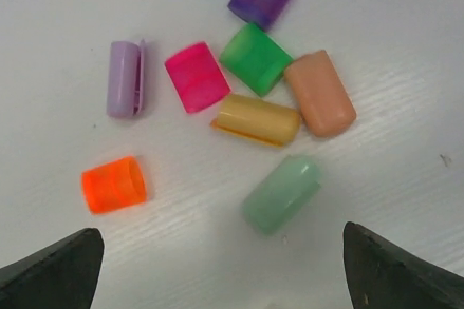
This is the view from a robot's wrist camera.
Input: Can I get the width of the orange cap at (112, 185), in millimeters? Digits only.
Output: 33
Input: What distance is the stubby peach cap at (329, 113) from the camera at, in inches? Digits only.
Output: 8.0
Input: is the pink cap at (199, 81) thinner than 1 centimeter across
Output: No.
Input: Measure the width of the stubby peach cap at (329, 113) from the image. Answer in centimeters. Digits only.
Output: 2.3
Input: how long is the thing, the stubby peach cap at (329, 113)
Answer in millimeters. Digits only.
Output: 42
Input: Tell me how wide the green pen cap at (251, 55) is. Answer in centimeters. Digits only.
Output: 3.1
